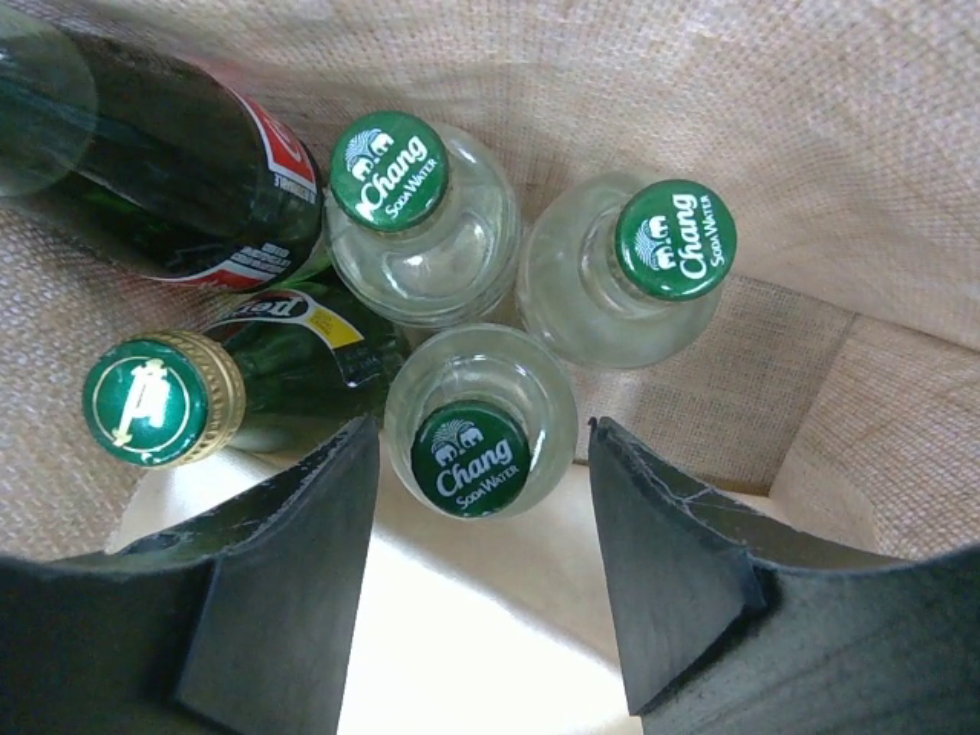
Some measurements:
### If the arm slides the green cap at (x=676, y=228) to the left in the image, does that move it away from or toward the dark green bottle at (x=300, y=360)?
toward

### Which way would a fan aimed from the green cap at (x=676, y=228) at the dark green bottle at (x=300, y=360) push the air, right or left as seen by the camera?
left

